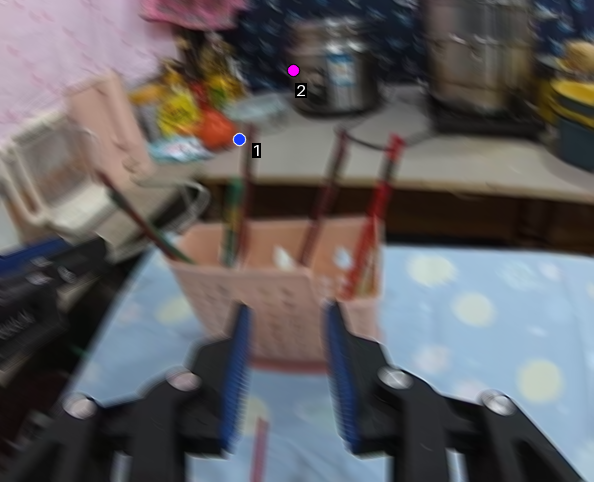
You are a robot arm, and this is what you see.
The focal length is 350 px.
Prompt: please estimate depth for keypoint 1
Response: Roughly 83 cm.

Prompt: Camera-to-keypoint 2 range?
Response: 82 cm, roughly.

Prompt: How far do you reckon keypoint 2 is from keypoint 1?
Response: Roughly 23 cm.

